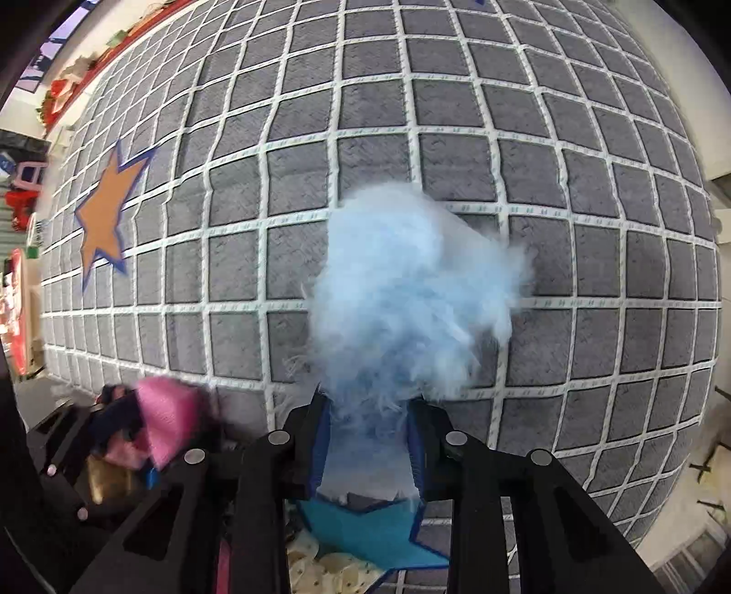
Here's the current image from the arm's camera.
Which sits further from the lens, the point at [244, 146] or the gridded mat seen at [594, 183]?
point at [244, 146]
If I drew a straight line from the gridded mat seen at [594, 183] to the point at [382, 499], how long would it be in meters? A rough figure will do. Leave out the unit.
0.20
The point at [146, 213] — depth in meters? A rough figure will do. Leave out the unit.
0.14
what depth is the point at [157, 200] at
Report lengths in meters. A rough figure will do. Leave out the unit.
0.14
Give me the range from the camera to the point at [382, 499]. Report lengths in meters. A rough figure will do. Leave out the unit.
0.13
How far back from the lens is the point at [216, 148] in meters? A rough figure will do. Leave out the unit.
0.13
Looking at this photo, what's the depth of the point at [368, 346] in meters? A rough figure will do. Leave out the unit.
0.11
